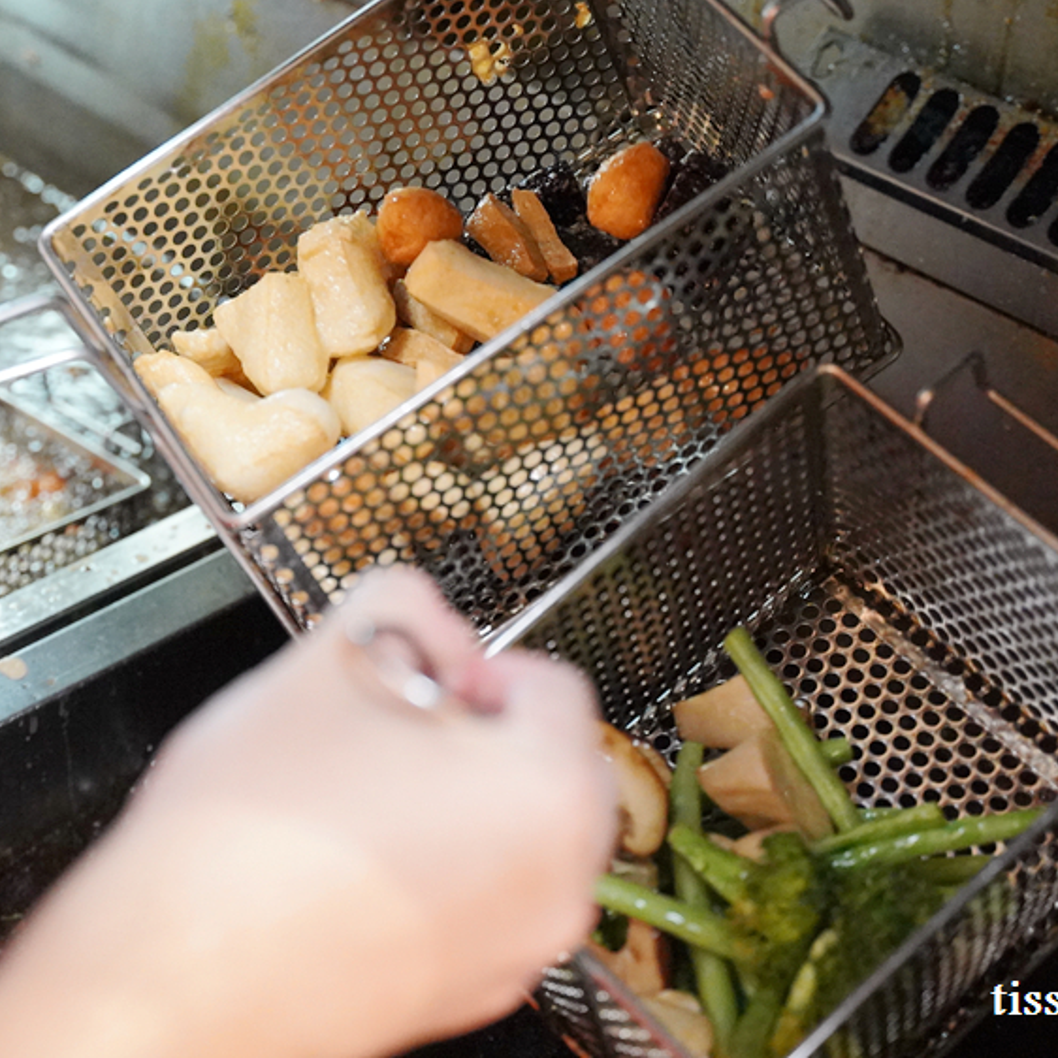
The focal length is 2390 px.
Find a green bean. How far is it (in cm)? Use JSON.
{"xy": [693, 893], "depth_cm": 77.6}
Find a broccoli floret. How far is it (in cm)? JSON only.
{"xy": [782, 908], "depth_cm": 74.1}
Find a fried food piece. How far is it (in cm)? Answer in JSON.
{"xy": [240, 424], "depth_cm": 82.5}
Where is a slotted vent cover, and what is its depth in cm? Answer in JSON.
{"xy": [1030, 179], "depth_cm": 89.9}
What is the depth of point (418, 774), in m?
0.573
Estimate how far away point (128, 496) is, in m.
1.126
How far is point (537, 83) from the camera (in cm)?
94.0
